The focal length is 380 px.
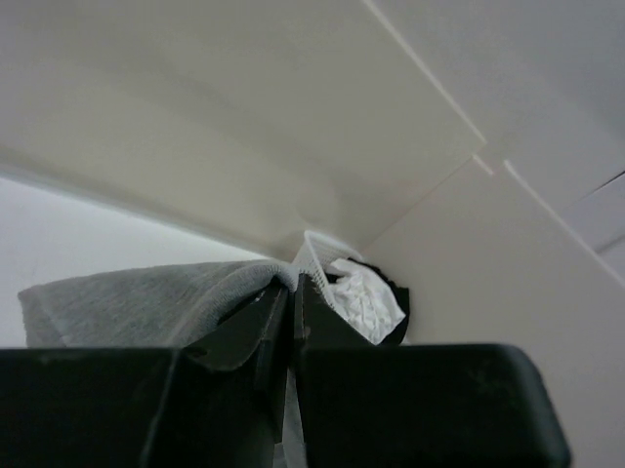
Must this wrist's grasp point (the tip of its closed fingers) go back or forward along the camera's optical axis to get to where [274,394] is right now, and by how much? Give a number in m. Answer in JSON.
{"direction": "back", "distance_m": 0.071}

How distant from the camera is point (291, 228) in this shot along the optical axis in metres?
0.95

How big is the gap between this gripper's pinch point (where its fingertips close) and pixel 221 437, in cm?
10.1

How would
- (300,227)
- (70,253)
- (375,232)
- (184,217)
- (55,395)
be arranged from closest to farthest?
(55,395) < (70,253) < (184,217) < (300,227) < (375,232)

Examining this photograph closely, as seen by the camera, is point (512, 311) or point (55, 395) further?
point (512, 311)

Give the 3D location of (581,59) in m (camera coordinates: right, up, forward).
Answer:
(0.585, 0.381, 0.798)

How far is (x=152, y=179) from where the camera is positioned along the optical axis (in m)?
0.71

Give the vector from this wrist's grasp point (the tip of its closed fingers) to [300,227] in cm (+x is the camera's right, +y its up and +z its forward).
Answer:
(-0.7, 4.6, 80.3)

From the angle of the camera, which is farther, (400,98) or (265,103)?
(400,98)

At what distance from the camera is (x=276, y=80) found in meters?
0.63

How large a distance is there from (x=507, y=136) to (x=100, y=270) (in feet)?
3.04

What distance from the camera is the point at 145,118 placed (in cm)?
61.0

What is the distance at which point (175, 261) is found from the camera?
718 mm

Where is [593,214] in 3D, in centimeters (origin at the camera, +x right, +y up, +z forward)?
(104.6, 9.3, 136.8)

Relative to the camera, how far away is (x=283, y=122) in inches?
27.45

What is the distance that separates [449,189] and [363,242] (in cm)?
27.4

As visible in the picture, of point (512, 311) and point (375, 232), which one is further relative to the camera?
point (375, 232)

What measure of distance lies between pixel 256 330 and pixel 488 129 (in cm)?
94.7

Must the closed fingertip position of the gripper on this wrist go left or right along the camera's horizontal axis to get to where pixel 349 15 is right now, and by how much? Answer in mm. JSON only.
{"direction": "right", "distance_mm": 73}

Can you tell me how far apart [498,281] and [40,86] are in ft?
2.99

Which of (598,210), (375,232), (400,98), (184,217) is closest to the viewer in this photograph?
(400,98)

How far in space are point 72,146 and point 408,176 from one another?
0.70 m

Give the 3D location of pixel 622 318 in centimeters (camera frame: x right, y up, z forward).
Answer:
(56.4, -14.0, 66.9)

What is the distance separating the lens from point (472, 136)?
2.892 ft

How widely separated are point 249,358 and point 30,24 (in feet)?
1.97

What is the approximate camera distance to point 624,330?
66.4 cm

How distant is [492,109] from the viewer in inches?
32.91
